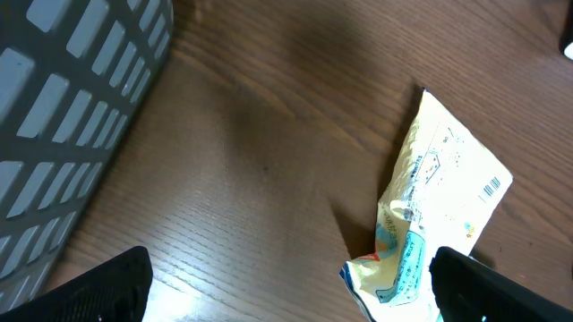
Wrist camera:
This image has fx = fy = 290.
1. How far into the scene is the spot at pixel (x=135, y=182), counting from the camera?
about 9.7 in
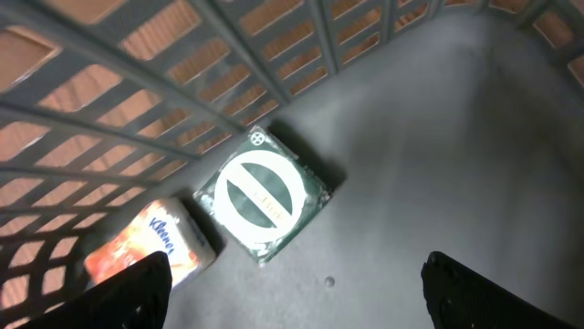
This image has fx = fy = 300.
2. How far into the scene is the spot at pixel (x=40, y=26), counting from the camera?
about 3.0 in
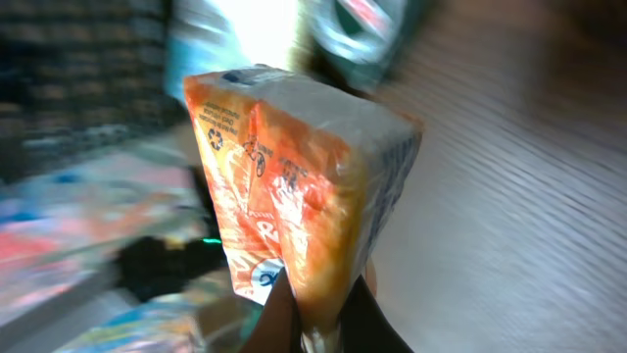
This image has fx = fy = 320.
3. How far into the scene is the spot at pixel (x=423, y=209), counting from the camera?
about 6.9 in
